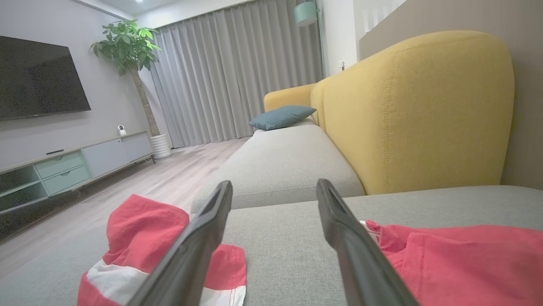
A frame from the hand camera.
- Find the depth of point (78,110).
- Around 227.1 centimeters
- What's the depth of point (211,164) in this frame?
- Around 244.4 centimeters
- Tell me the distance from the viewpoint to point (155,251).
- Around 22.9 centimeters
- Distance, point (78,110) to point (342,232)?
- Around 318.1 centimeters
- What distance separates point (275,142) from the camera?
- Around 114.2 centimeters
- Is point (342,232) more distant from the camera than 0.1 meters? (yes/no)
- No
